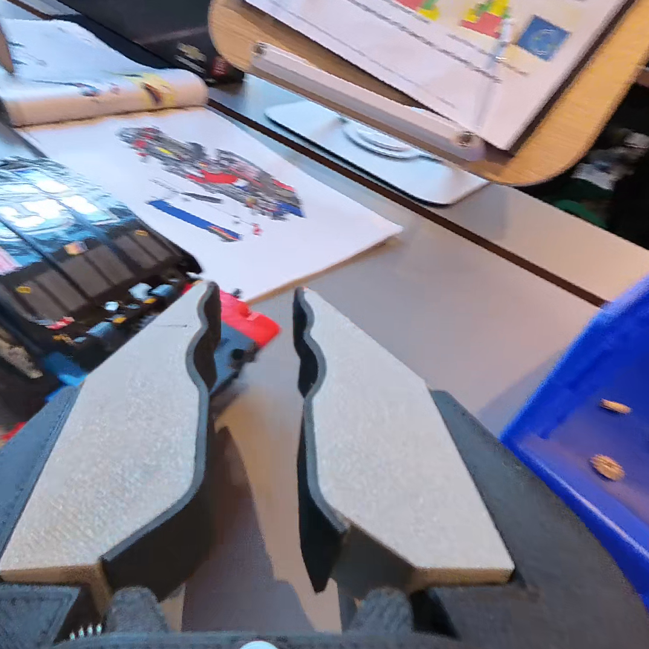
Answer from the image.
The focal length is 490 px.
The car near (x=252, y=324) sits 202 mm from the camera.
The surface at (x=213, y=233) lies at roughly 324 mm from the camera.
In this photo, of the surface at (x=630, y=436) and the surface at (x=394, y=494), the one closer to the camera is the surface at (x=394, y=494).
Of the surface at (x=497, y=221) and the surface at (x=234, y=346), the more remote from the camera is the surface at (x=497, y=221).
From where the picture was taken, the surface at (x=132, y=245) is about 189 mm away.
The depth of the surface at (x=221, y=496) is 190 mm.
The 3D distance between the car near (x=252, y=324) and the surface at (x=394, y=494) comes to 136 mm.
